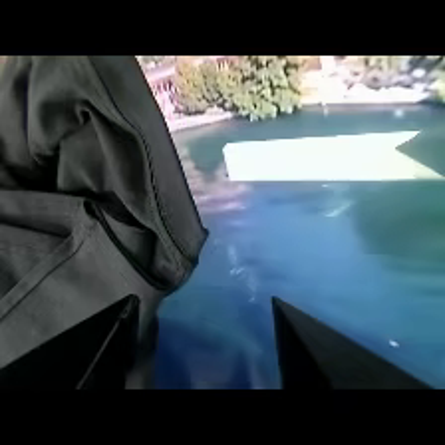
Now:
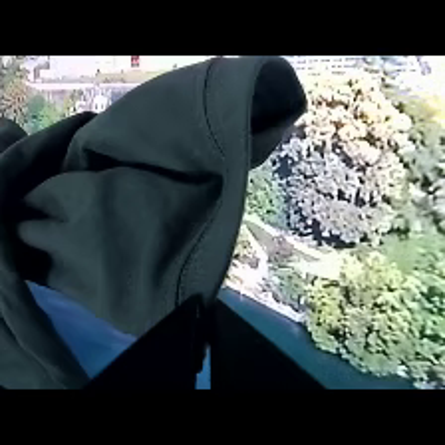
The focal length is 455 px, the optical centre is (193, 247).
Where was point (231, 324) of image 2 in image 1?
on the gripper
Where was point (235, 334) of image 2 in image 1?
on the gripper
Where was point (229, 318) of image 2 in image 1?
on the gripper
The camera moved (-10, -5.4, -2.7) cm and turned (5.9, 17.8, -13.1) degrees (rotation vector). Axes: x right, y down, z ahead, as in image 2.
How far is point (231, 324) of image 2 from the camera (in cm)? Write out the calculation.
Match in image 1: it moves with the camera, so can't triangulate
Estimated depth ~ 13.5 cm
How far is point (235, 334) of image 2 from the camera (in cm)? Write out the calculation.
Match in image 1: it moves with the camera, so can't triangulate
Estimated depth ~ 12.8 cm
